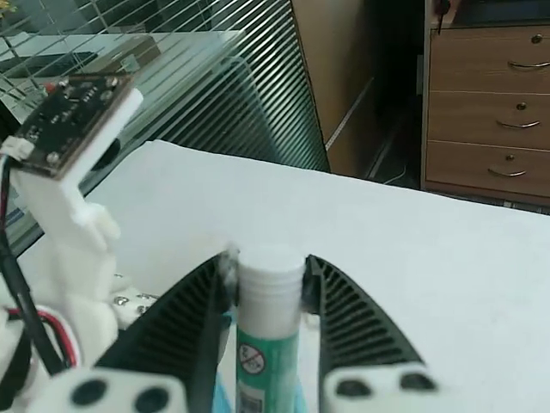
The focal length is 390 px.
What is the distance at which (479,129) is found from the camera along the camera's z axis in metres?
1.20

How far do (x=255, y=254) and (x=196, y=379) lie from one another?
4.7cm

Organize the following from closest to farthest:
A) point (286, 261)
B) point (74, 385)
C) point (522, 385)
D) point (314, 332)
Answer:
point (74, 385)
point (286, 261)
point (522, 385)
point (314, 332)

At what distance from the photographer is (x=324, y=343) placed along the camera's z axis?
0.302 ft

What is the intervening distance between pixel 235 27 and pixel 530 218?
2.542ft

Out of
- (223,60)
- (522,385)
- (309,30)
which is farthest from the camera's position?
(309,30)

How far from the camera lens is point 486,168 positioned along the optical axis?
1.28 m

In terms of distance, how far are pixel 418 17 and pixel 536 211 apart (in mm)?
913

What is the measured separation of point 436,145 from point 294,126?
0.49m

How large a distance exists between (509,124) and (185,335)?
1286mm

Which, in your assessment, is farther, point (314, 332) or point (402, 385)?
point (314, 332)

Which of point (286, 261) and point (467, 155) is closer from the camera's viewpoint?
point (286, 261)

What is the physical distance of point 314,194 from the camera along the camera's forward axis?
0.54 metres

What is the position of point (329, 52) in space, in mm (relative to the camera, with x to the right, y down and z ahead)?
(149, -493, 1243)

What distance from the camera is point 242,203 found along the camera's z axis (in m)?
0.57

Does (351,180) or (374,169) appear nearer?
(351,180)

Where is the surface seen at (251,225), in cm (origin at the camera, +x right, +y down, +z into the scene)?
(-4.4, 2.6, 53.0)

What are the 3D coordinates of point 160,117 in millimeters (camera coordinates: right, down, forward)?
(-261, -190, 823)

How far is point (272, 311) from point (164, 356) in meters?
0.04

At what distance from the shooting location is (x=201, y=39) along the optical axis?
867mm

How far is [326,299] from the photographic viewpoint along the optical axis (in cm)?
10.9

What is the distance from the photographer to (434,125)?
1248 millimetres

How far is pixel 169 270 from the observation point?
0.51m
